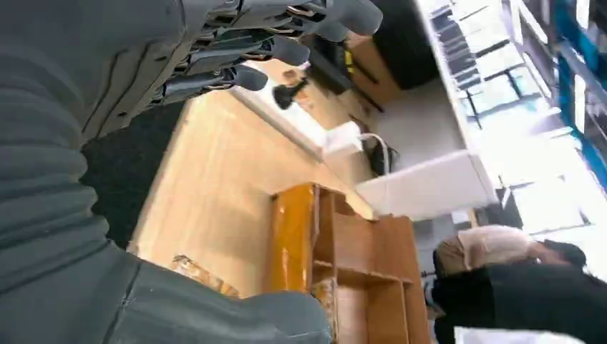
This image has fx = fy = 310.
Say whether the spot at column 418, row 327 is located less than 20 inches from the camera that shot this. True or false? True
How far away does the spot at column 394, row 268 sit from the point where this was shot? 45.5 centimetres
